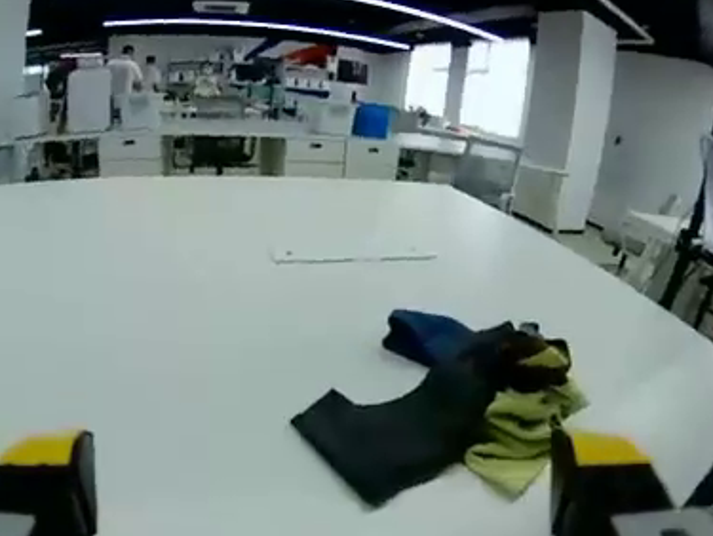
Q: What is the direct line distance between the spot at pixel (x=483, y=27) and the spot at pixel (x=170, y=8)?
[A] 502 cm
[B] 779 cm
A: [A]
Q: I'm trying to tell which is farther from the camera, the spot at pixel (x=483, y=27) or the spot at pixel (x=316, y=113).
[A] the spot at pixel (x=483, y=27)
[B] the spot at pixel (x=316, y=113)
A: [A]
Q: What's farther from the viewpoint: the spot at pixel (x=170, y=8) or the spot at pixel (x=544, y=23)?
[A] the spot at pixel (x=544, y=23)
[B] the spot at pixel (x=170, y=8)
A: [B]
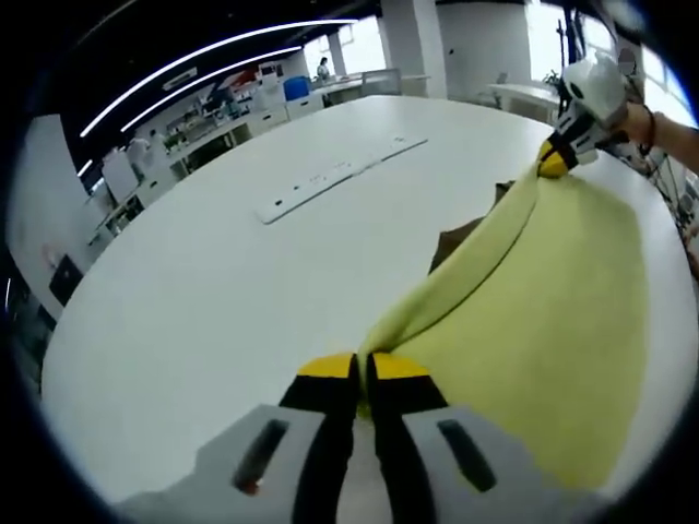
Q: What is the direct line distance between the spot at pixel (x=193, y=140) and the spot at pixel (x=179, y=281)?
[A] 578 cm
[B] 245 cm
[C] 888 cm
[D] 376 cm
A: [D]
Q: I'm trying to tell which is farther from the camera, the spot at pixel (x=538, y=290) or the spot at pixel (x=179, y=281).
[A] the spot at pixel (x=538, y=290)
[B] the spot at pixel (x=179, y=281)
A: [B]
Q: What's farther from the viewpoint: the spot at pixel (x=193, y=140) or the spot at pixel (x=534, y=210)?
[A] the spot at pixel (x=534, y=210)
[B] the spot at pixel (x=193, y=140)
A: [B]
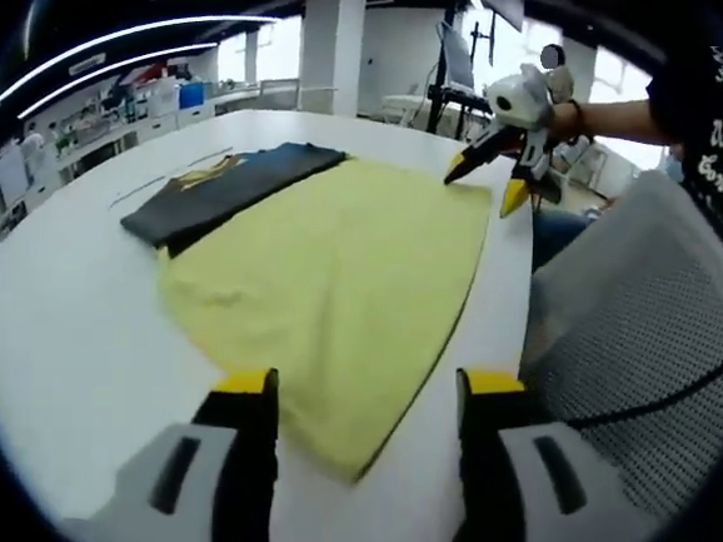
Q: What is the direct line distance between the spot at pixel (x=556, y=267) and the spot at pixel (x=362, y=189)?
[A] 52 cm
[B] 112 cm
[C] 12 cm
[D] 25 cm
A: [D]
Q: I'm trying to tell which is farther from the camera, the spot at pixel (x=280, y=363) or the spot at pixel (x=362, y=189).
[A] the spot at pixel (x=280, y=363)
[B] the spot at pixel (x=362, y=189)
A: [B]
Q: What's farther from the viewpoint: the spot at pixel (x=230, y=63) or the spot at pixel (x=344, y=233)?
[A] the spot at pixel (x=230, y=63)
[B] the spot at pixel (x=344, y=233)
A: [A]
